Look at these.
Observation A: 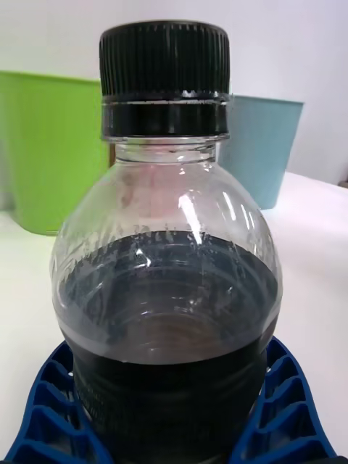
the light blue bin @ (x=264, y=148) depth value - 0.565 meters
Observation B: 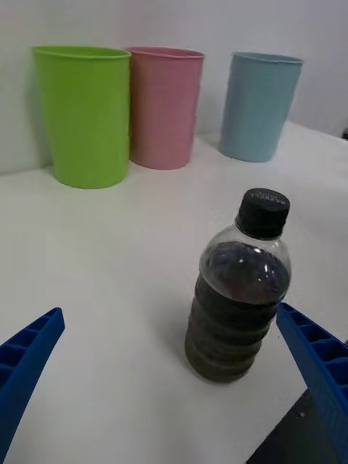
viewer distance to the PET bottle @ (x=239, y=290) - 0.193 meters
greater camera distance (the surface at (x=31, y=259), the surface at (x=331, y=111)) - The surface at (x=331, y=111)
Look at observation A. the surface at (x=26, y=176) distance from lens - 0.399 meters
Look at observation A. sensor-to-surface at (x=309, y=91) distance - 0.954 meters
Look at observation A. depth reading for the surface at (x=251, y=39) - 0.706 meters
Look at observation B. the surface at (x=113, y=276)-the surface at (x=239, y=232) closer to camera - The surface at (x=239, y=232)
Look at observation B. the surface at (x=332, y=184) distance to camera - 0.637 meters
